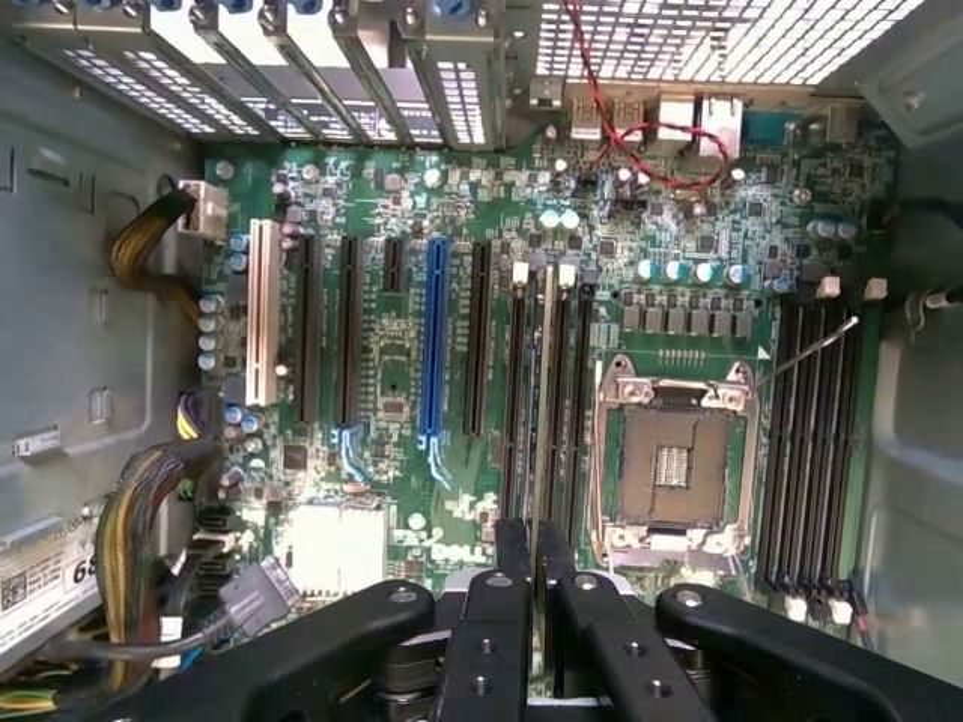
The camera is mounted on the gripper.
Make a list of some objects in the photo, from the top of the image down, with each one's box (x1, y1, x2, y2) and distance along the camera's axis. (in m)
red wire: [564, 0, 730, 190], 0.257 m
green computer motherboard: [197, 113, 895, 608], 0.280 m
black yellow cable bundle: [110, 190, 200, 323], 0.213 m
white PCI slot: [245, 220, 283, 406], 0.264 m
black RAM slot: [336, 236, 364, 429], 0.268 m
blue PCI slot: [418, 236, 451, 487], 0.269 m
black RAM slot: [293, 238, 324, 424], 0.270 m
black RAM slot: [382, 238, 406, 293], 0.269 m
black RAM slot: [463, 242, 492, 436], 0.277 m
black RAM slot: [560, 284, 596, 545], 0.279 m
black RAM slot: [500, 286, 528, 517], 0.279 m
black RAM slot: [542, 289, 570, 519], 0.274 m
black PCI slot: [757, 301, 862, 596], 0.274 m
black yellow cable bundle: [176, 393, 203, 441], 0.250 m

